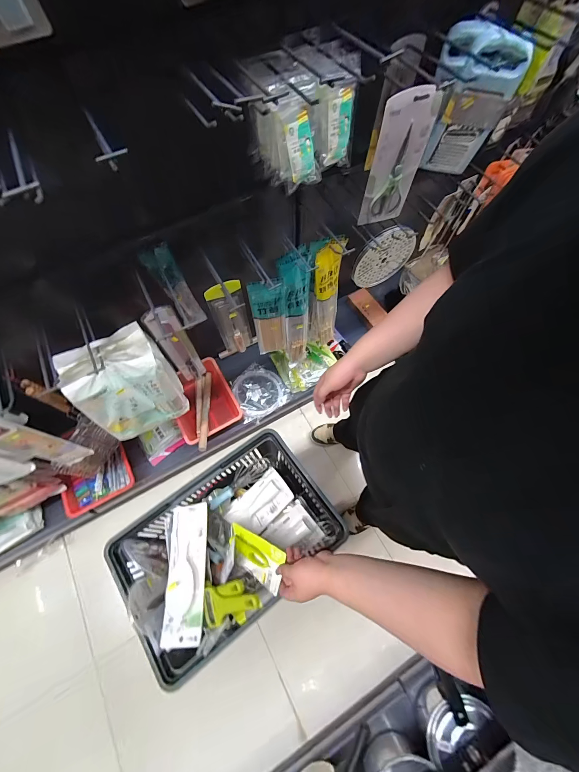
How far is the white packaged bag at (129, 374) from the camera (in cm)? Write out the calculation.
Opposite edges: (73, 406), (170, 364)
True span ~ 29.6 cm
Apparent span = sqrt((170 - 73)**2 + (406 - 364)**2) = 106 px
Focal length ~ 300 px
Depth = focal length * true span / apparent span = 300 * 29.6 / 106 = 83.8 cm
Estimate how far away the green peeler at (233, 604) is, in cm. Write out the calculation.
Opposite edges: (204, 604), (262, 604)
True span ~ 11.2 cm
Apparent span = 262 - 204 = 58 px
Depth = focal length * true span / apparent span = 300 * 11.2 / 58 = 57.9 cm
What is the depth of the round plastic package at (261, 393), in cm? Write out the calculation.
Opposite edges: (244, 418), (289, 389)
True span ~ 25.6 cm
Apparent span = sqrt((289 - 244)**2 + (418 - 389)**2) = 54 px
Depth = focal length * true span / apparent span = 300 * 25.6 / 54 = 142.2 cm
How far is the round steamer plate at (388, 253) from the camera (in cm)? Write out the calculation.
Opposite edges: (352, 280), (415, 232)
True span ~ 25.9 cm
Apparent span = sqrt((415 - 352)**2 + (280 - 232)**2) = 79 px
Depth = focal length * true span / apparent span = 300 * 25.9 / 79 = 98.4 cm
